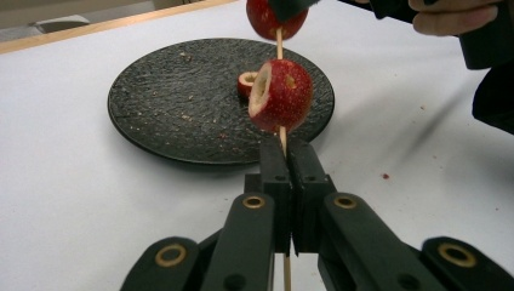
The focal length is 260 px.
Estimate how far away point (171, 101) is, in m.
0.247
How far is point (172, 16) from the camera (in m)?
0.437
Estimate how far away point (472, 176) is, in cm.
21.2
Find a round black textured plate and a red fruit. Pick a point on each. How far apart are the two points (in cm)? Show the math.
Round black textured plate: at (178, 112), depth ~ 23.7 cm
Red fruit: at (280, 95), depth ~ 10.6 cm
Offset across the image ~ 8.0 cm
Depth offset = 23.7 - 10.6 = 13.1 cm
Total distance = sqrt(offset across the image**2 + depth offset**2) = sqrt(8.0**2 + 13.1**2) = 15.3 cm
